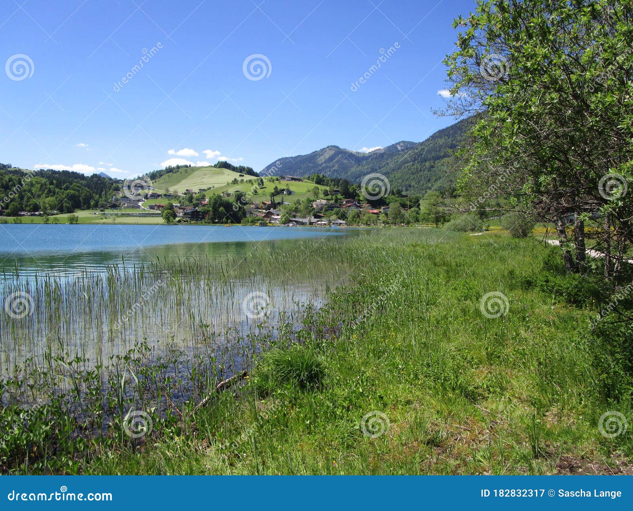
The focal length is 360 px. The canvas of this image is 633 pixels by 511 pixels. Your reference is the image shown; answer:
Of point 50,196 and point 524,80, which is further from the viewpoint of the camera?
point 50,196

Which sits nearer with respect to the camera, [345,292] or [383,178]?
[345,292]

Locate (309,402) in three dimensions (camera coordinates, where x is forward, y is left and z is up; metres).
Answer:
(5.19, 0.10, -2.10)

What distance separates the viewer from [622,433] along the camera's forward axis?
12.3 ft

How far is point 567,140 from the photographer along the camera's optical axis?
4633mm

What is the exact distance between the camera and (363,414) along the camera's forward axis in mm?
4770

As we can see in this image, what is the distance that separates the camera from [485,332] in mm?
7277

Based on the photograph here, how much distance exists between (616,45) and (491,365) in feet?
15.2

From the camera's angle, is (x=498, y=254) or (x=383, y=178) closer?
(x=498, y=254)

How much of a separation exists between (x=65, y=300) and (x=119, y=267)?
8416 millimetres

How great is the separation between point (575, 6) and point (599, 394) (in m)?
5.16

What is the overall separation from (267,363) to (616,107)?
6.05 m

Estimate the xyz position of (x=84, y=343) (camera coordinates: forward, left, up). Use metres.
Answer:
(8.79, 5.61, -2.13)

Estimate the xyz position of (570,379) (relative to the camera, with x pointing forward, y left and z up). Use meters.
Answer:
(4.96, -3.48, -1.69)

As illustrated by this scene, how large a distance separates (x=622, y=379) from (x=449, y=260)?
1372cm

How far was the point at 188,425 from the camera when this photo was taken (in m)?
5.05

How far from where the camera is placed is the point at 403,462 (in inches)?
143

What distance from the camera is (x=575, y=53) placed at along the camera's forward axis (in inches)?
194

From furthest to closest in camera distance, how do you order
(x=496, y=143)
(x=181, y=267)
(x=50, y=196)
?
1. (x=50, y=196)
2. (x=181, y=267)
3. (x=496, y=143)

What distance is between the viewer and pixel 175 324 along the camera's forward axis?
10570 millimetres

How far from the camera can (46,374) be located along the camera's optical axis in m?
6.31

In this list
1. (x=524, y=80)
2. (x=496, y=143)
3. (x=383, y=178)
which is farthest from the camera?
(x=383, y=178)

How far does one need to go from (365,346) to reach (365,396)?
6.69ft
